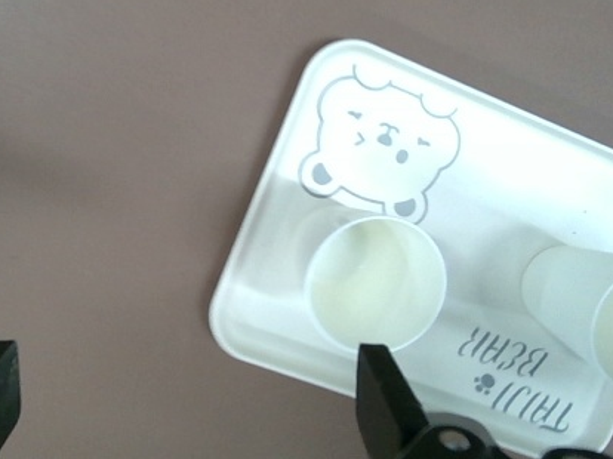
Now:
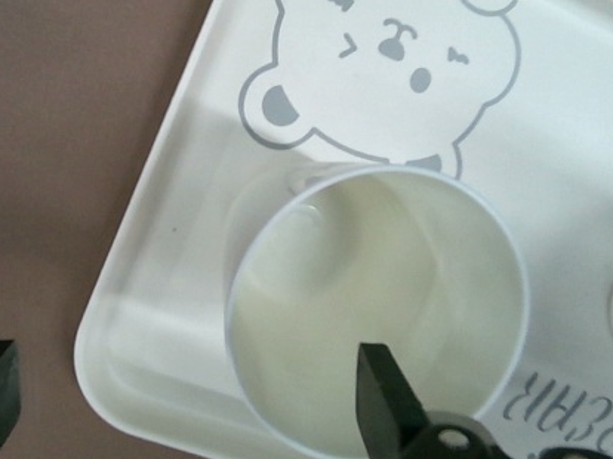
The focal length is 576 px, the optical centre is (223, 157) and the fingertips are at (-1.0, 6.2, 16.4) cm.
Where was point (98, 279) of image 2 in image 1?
[221, 274]
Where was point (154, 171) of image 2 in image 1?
[253, 213]
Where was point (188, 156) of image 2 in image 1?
[271, 203]
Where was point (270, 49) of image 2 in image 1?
[315, 142]
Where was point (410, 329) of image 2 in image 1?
[397, 297]
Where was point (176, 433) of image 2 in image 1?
[270, 361]
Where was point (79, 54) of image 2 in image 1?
[208, 147]
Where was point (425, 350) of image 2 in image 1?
[401, 303]
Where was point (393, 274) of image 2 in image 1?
[388, 268]
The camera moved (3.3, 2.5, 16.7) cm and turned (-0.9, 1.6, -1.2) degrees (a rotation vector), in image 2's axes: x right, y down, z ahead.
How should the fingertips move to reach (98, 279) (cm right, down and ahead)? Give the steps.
Match in image 1: (221, 274)
Lens distortion: small
With the camera's turn undone = (221, 274) rotated by (0.9, -1.6, 1.2) degrees = (203, 264)
Disparity in x = 203 − 98 = 105 px
Pixels from centre = 203 − 223 = -20 px
Depth = (focal length × move right − pixels from centre × move ahead) / disparity = (576 × 3.3 − (-20) × 16.7) / 105 = (1900.8 − (-334)) / 105 = 2234.8 / 105 = 21.3 cm
Right of the camera = (x − centre x) × depth / focal length = (98 − 223) × 21.3 / 576 = -4.6 cm
Down from the camera = (y − centre y) × depth / focal length = (279 − 157) × 21.3 / 576 = 4.5 cm
Offset = (right, down, depth) − fingertips = (-4.6, 4.5, 21.3) − (-1.0, 6.2, 16.4) = (-3.6, -1.7, 4.9) cm
Between the fingers? no
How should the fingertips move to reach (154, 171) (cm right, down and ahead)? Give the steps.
Match in image 1: (253, 213)
Lens distortion: small
With the camera's turn undone = (253, 213) rotated by (0.9, -1.6, 1.2) degrees = (236, 204)
Disparity in x = 236 − 154 = 82 px
Pixels from centre = 236 − 223 = 13 px
Depth = (focal length × move right − pixels from centre × move ahead) / disparity = (576 × 3.3 − 13 × 16.7) / 82 = (1900.8 − 217.1) / 82 = 1683.7 / 82 = 20.5 cm
Right of the camera = (x − centre x) × depth / focal length = (154 − 223) × 20.5 / 576 = -2.5 cm
Down from the camera = (y − centre y) × depth / focal length = (171 − 157) × 20.5 / 576 = 0.5 cm
Offset = (right, down, depth) − fingertips = (-2.5, 0.5, 20.5) − (-1.0, 6.2, 16.4) = (-1.5, -5.7, 4.1) cm
Between the fingers? no
